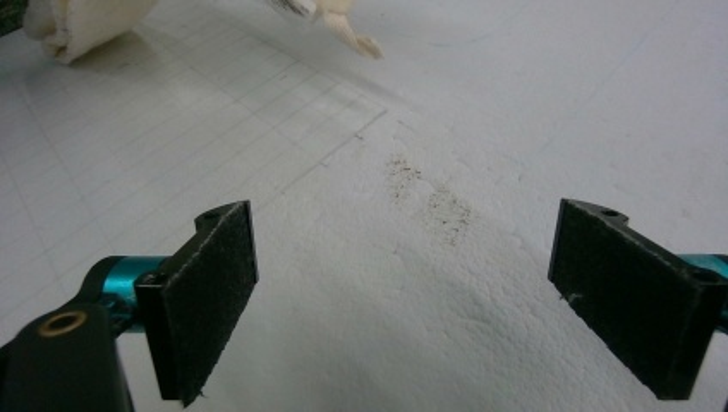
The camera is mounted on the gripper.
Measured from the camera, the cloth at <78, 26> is 24.2 centimeters away.
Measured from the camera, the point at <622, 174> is 15.5 centimeters away.
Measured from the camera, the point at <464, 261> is 14.1 centimeters away.
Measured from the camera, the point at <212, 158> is 19.3 centimeters away.
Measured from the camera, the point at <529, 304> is 12.8 centimeters away.
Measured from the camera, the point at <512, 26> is 22.9 centimeters away.
